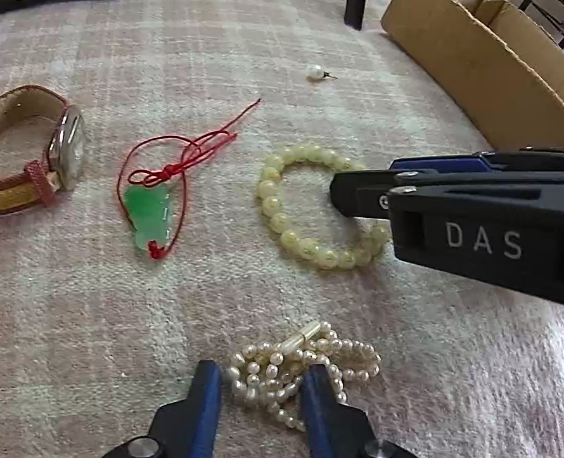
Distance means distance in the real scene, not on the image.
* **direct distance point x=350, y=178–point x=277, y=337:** 2.7 inches
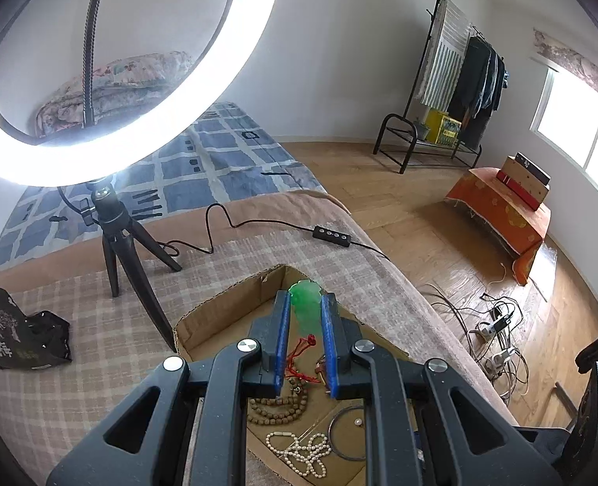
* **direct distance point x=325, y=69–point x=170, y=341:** 68.1 inches
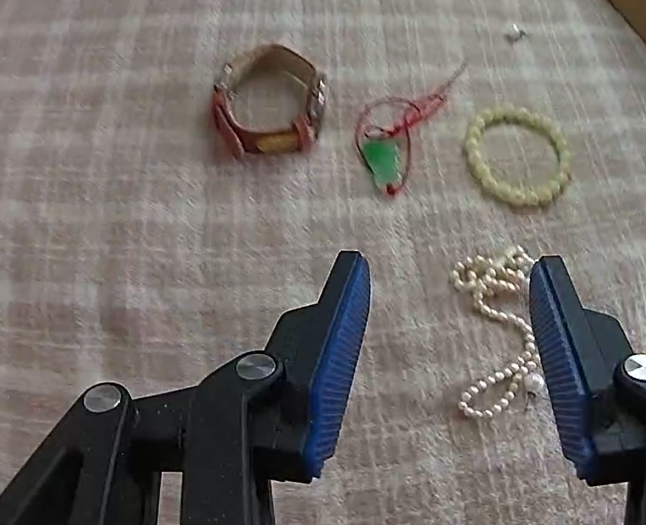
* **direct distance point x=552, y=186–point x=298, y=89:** 5.5 inches
